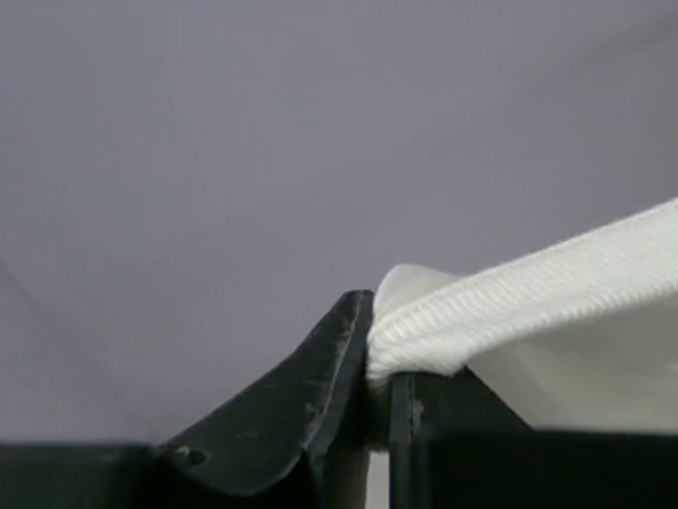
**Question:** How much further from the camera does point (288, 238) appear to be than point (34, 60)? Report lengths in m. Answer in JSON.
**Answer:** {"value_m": 0.133}

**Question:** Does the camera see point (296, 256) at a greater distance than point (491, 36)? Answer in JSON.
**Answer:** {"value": true}

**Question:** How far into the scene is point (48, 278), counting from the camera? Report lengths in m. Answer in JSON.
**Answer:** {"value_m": 0.776}

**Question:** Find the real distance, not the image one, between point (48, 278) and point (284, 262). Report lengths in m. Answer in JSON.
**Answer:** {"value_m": 0.224}

